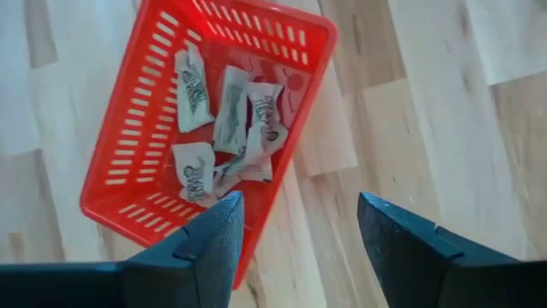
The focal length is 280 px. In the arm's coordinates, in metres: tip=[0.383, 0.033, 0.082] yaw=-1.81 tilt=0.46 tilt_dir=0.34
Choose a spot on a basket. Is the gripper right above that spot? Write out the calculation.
Basket: pixel (257, 35)
Where the gripper would land: (325, 184)
Error right in the picture ~ -0.041 m
Error up in the picture ~ 0.096 m
Picture right, in the arm's axes = (cos(yaw), sin(yaw)) = (cos(-1.81), sin(-1.81)) = (-0.237, -0.972)
Picture up, in the arm's axes = (-sin(yaw), cos(yaw)) = (0.972, -0.237)
Move = error right * picture right + error up * picture up = -0.041 * (-0.237, -0.972) + 0.096 * (0.972, -0.237) = (0.103, 0.017) m
Goal = tip + move = (0.383, 0.033) + (0.103, 0.017) = (0.486, 0.050) m
Distance to move = sqrt(0.103**2 + 0.017**2) = 0.104 m
Lined up (within 0.02 m)? 0.104 >= 0.02, so no
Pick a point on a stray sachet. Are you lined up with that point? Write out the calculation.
Stray sachet: pixel (194, 115)
Where the gripper would land: (325, 184)
Error right in the picture ~ -0.095 m
Error up in the picture ~ 0.049 m
Picture right, in the arm's axes = (cos(yaw), sin(yaw)) = (cos(-1.81), sin(-1.81)) = (-0.237, -0.972)
Picture up, in the arm's axes = (-sin(yaw), cos(yaw)) = (0.972, -0.237)
Move = error right * picture right + error up * picture up = -0.095 * (-0.237, -0.972) + 0.049 * (0.972, -0.237) = (0.070, 0.081) m
Goal = tip + move = (0.383, 0.033) + (0.070, 0.081) = (0.453, 0.114) m
Distance to move = sqrt(0.070**2 + 0.081**2) = 0.107 m
Lined up (within 0.02 m)? 0.107 >= 0.02, so no
